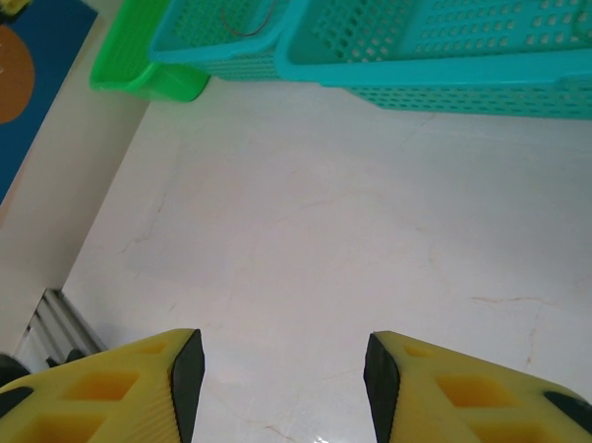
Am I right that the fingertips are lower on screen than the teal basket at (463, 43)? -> yes
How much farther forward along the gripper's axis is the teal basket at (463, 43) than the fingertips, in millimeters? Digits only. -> 273
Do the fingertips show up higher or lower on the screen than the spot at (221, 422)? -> higher
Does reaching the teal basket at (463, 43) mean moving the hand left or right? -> right
